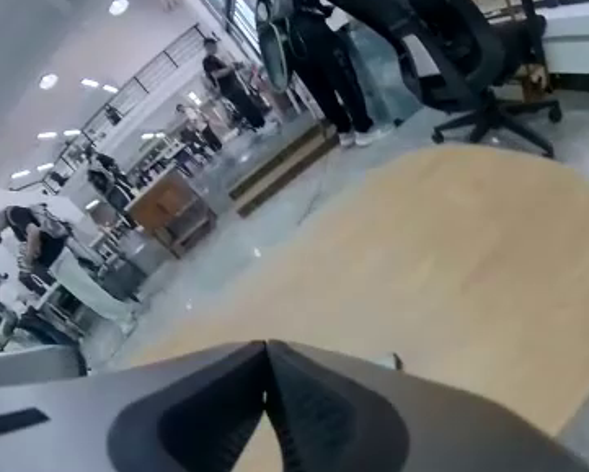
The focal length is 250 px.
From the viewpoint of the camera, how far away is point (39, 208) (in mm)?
1476

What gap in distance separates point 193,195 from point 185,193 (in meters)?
0.099

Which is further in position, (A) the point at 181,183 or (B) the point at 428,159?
(A) the point at 181,183

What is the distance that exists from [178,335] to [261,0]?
1948mm

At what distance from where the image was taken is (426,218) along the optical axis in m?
0.345

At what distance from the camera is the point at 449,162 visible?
1.289 feet

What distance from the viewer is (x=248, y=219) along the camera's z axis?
211.4 cm

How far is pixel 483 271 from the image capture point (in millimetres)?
239

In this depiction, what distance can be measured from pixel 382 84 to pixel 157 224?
2399 mm

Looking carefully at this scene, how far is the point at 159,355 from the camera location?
470 millimetres

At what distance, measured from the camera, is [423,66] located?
71.3 centimetres

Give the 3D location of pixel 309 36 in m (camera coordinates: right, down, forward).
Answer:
(0.122, -1.238, 1.277)

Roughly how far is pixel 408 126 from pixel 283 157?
3.847 feet

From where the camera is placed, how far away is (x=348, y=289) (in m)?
0.341

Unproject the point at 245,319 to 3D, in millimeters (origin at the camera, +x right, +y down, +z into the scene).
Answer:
(-84, 148, 417)

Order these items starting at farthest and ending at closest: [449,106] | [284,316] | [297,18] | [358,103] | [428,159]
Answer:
[358,103], [297,18], [449,106], [428,159], [284,316]

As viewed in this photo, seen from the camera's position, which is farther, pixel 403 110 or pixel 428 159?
pixel 403 110

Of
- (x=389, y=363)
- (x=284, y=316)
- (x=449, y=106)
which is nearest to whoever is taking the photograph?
(x=389, y=363)

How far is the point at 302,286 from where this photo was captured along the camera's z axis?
40.0cm

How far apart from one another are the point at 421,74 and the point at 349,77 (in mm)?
872

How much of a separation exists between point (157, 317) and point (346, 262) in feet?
6.509

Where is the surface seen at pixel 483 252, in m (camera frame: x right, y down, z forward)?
(0.219, 0.021, 0.253)

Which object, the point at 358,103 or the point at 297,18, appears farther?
the point at 358,103
